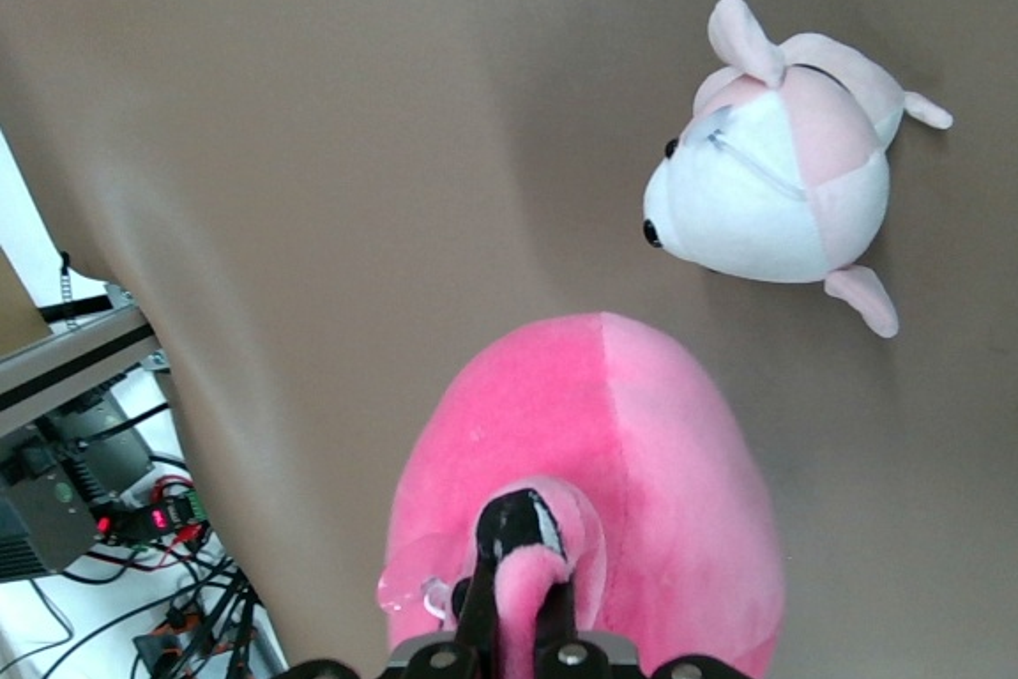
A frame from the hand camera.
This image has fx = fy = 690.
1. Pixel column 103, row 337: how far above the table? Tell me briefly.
Pixel column 103, row 337 is 5.5 cm above the table.
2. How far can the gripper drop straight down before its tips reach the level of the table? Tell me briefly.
The tool tip's height over the table is 34.2 cm.
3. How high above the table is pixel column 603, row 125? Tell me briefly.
Relative to the table, the height of pixel column 603, row 125 is 0.0 cm.
